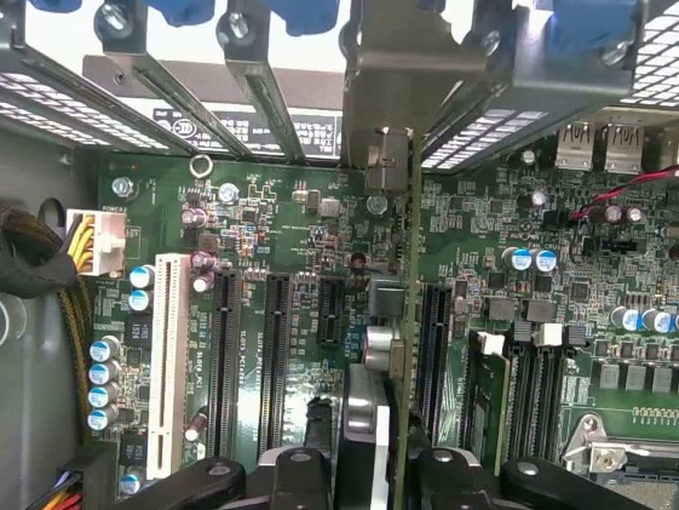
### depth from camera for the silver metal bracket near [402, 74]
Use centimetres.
Roughly 8.2 cm

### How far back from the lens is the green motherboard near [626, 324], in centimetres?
Roughly 18.1 cm

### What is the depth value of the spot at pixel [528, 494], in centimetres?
Roughly 9.1 cm

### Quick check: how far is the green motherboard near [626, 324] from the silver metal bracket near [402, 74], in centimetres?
Roughly 15.2 cm

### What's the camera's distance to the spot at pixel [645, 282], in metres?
Roughly 0.190 m

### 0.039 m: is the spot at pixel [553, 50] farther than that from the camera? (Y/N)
Y

